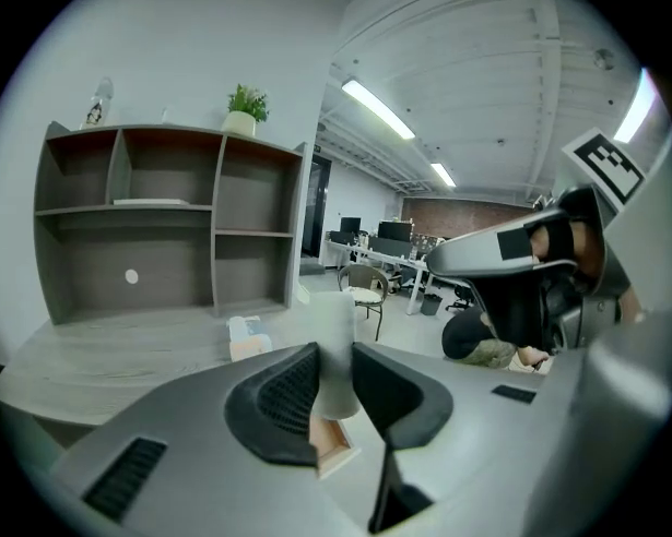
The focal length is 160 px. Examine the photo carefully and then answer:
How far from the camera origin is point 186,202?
0.344m

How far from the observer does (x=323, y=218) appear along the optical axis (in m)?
3.567

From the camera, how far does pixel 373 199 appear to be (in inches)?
164.78

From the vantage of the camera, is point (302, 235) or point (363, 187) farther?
point (363, 187)

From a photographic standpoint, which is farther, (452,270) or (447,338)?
(447,338)

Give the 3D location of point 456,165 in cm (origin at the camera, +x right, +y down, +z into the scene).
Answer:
(249.6, -211.6, 263.1)

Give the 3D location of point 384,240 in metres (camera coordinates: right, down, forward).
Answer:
(0.744, -0.430, 2.478)

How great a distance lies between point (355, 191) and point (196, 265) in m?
3.982

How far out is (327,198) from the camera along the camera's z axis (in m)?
3.478

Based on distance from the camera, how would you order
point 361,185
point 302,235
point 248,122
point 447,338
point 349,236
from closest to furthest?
1. point 248,122
2. point 302,235
3. point 447,338
4. point 349,236
5. point 361,185

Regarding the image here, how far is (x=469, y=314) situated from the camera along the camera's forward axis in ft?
3.504

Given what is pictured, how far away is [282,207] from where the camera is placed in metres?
0.568

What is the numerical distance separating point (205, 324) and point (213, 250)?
21.5 cm

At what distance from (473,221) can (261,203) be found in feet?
16.288

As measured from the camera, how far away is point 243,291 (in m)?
0.563

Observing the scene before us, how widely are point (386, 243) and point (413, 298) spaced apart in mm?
898

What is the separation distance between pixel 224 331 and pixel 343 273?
1404 mm

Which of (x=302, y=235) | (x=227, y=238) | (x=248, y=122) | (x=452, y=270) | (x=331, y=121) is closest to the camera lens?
(x=452, y=270)

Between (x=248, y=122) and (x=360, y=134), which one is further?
(x=360, y=134)

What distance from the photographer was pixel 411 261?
7.011ft

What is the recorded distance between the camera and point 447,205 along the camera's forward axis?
391.2cm

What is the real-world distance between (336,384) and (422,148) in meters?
3.449

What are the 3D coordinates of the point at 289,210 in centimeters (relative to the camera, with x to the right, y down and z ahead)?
(-16.1, -20.1, 53.5)
